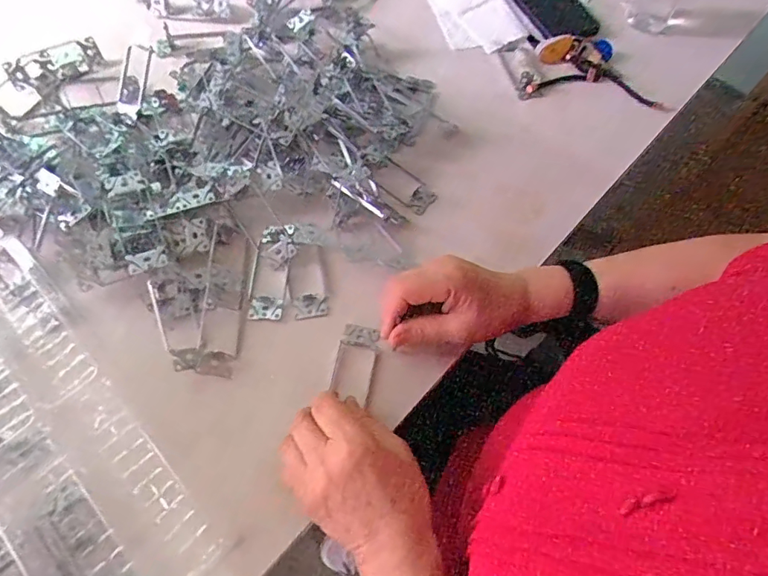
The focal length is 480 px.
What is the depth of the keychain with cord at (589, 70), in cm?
62.1
